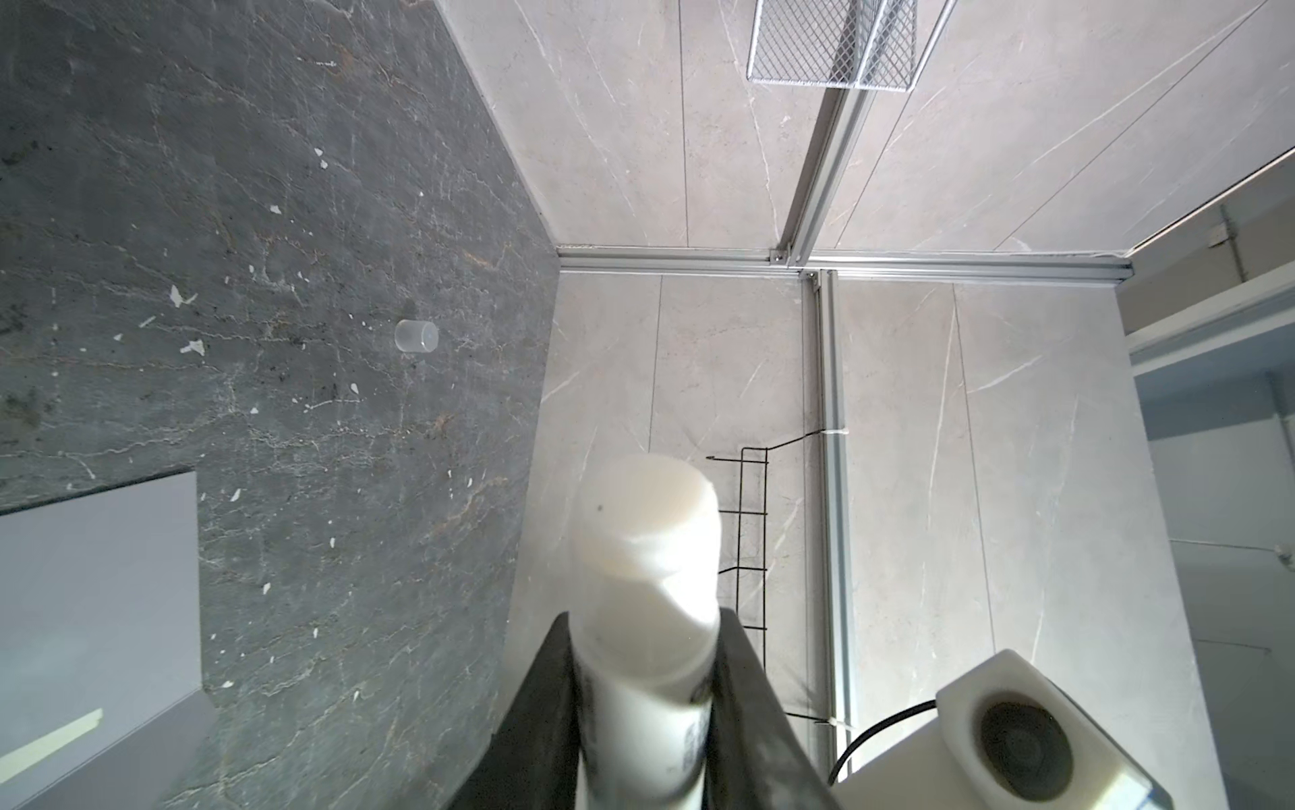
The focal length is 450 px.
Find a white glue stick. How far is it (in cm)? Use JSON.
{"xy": [645, 518], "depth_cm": 6.2}
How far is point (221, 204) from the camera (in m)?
0.242
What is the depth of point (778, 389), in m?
0.760
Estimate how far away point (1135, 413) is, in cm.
68.6
